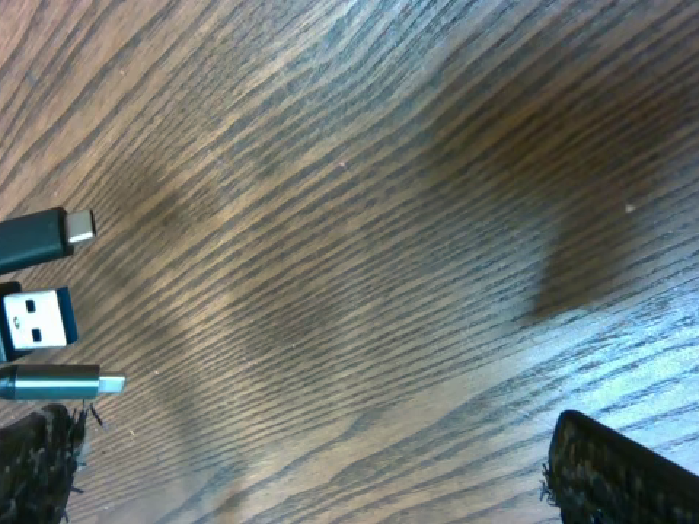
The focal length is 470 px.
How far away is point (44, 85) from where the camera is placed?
0.14 m

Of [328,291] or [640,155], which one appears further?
[328,291]

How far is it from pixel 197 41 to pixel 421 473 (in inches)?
5.58

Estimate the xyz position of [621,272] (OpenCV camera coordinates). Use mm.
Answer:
(60, 2, 108)

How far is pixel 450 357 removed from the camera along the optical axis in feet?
0.43

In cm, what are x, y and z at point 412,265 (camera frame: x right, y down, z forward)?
(1.6, 0.1, 12.3)

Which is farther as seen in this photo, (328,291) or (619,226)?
(328,291)

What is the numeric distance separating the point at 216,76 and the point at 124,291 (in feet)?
0.28

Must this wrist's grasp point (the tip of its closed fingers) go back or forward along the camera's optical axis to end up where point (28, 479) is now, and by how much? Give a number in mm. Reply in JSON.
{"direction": "back", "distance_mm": 23}

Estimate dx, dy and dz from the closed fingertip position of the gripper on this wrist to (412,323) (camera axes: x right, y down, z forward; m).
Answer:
(0.023, -0.018, 0.035)

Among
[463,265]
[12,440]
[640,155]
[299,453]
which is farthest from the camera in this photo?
[299,453]

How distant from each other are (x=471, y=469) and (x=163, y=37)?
0.15 m

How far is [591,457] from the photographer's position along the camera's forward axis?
8.3cm

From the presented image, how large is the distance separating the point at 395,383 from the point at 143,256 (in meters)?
0.09

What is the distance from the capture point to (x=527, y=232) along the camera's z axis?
111 mm

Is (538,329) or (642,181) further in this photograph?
(538,329)

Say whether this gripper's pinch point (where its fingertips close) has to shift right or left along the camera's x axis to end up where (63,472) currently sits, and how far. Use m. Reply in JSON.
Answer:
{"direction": "left", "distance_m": 0.046}

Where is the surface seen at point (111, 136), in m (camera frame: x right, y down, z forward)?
(-0.070, -0.037, 0.135)

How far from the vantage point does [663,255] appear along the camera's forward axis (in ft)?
0.34

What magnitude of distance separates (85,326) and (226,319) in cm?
6.6

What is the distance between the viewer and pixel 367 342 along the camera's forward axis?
137 millimetres

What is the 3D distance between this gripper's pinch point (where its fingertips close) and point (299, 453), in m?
0.08

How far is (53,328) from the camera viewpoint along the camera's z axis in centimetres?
11.2

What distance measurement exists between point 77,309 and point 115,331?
1.8cm

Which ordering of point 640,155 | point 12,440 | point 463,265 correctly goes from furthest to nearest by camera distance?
point 463,265 > point 640,155 > point 12,440

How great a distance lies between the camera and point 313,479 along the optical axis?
6.65 inches

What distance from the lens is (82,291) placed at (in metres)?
0.17
